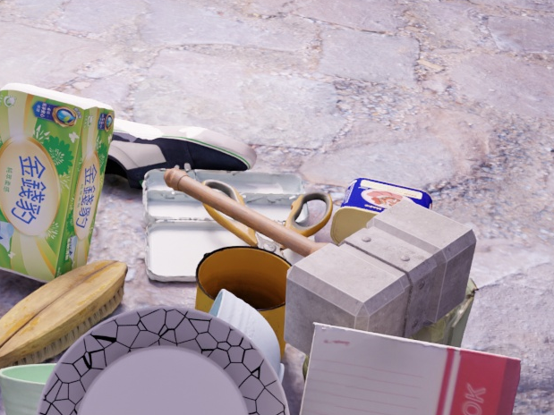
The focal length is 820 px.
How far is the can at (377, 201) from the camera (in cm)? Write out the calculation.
Edge pixels: (329, 233), (429, 194)
Actual size ≈ 13.3 cm
Size in pixels = √((429 − 329)² + (233 − 194)²) = 107 px
Distance = focal length × actual size ÷ size in pixels = 820 × 13.3 ÷ 107 = 101.9 cm
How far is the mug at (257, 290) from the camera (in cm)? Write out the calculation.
Edge pixels: (282, 257), (283, 358)
Actual size ≈ 10.2 cm
Size in pixels = √((283 − 282)² + (358 − 257)²) = 101 px
Distance = focal length × actual size ÷ size in pixels = 820 × 10.2 ÷ 101 = 82.8 cm
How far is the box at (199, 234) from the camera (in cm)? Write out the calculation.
Edge pixels: (144, 214), (324, 214)
Actual size ≈ 21.7 cm
Size in pixels = 324 − 144 = 180 px
Distance = focal length × actual size ÷ size in pixels = 820 × 21.7 ÷ 180 = 98.9 cm
